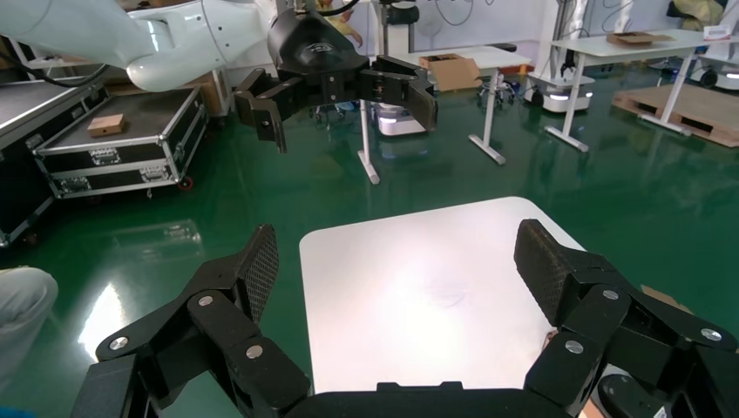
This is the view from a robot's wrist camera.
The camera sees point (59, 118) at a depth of 2.42 meters.
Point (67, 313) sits 1.73 meters from the camera.
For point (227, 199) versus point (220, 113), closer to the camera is point (227, 199).
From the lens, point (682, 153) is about 2.79 meters away.
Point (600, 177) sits 2.55 meters from the camera.
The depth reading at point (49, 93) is 2.49 meters.
